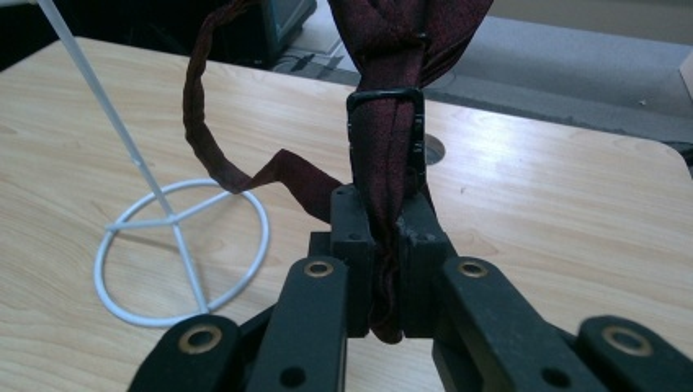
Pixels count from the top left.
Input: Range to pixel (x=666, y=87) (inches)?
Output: 59.2 in
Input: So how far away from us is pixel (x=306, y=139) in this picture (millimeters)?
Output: 365 mm
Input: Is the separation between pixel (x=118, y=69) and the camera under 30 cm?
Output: no
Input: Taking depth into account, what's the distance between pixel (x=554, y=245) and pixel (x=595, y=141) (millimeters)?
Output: 150 mm
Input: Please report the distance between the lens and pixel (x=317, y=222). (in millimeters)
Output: 301 mm
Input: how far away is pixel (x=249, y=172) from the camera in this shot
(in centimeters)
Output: 33.6 cm
